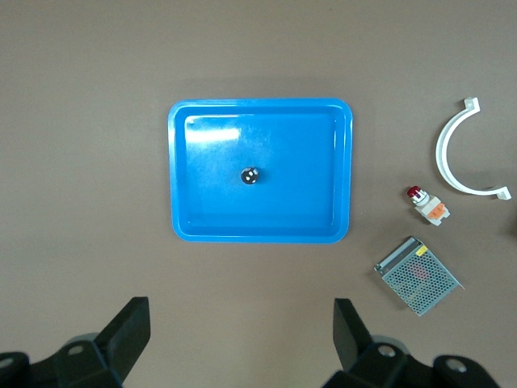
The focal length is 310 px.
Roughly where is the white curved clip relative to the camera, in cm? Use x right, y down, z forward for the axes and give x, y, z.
(37.3, -16.7, 55.0)

